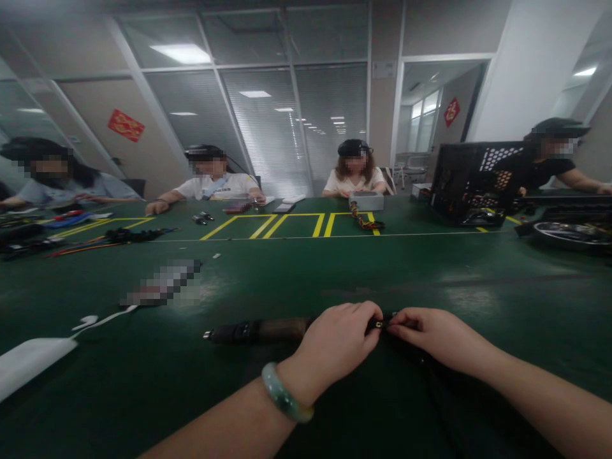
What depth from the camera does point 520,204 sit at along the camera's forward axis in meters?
0.671

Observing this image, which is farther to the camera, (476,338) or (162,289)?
(162,289)

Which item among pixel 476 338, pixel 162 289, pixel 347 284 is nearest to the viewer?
pixel 476 338

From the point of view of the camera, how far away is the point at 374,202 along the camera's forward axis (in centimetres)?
85.5

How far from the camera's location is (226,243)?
73.0cm

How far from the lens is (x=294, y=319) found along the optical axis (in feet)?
1.039

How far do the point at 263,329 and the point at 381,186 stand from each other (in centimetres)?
119.4

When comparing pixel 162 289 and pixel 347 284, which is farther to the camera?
pixel 162 289

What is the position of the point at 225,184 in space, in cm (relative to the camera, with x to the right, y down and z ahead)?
(-50.8, -39.8, 143.8)

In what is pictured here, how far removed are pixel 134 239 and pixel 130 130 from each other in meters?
3.446

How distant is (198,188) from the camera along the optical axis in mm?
1459

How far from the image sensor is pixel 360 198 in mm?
858

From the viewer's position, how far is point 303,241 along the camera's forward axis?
0.659m

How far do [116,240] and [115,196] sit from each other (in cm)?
125.9

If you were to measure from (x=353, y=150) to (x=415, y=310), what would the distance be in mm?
1200

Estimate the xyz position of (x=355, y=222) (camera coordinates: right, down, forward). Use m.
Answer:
(0.202, -0.040, 0.762)

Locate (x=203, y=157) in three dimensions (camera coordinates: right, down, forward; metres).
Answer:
(-0.575, -0.565, 1.289)

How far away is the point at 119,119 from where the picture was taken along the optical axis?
2.932 metres

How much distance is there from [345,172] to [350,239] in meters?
0.874

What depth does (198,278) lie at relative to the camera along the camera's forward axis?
21.12 inches

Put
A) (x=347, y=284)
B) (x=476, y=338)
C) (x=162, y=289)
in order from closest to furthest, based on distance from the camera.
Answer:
(x=476, y=338)
(x=347, y=284)
(x=162, y=289)

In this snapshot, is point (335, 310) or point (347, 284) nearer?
point (335, 310)

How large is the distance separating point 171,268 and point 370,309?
49.7 cm
